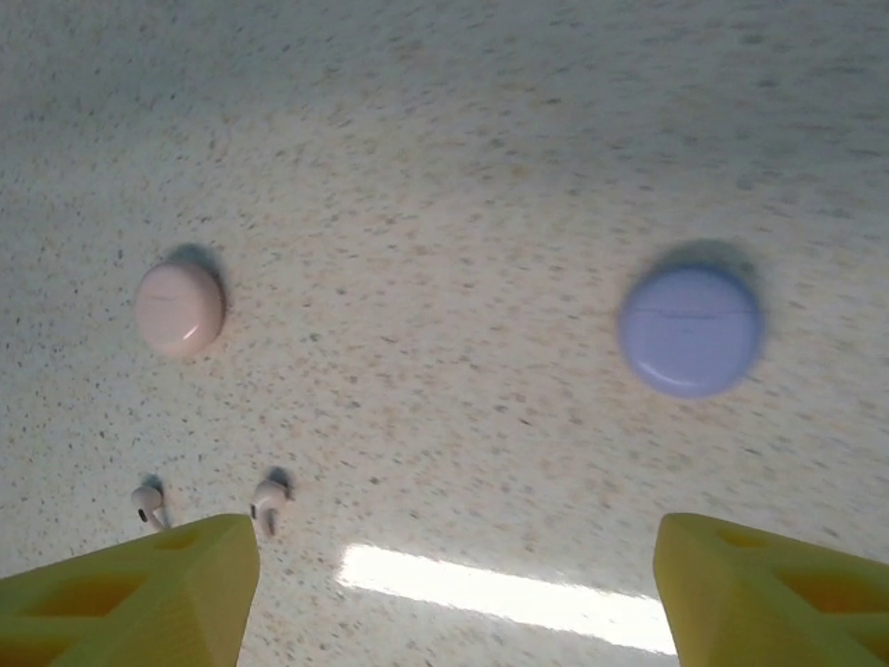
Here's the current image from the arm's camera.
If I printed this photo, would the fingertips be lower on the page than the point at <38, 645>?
No.
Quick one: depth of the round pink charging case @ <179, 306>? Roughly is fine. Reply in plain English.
The camera is 27 cm from the round pink charging case @ <179, 306>.
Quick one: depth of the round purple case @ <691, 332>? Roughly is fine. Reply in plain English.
The camera is 19 cm from the round purple case @ <691, 332>.
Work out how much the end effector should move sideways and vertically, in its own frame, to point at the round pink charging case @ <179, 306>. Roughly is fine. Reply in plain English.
The alignment correction needed for the round pink charging case @ <179, 306> in the tool frame is 13 cm left and 3 cm down.
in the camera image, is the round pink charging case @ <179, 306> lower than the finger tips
No.
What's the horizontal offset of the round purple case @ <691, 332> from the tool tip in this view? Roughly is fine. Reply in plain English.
Approximately 8 cm right.
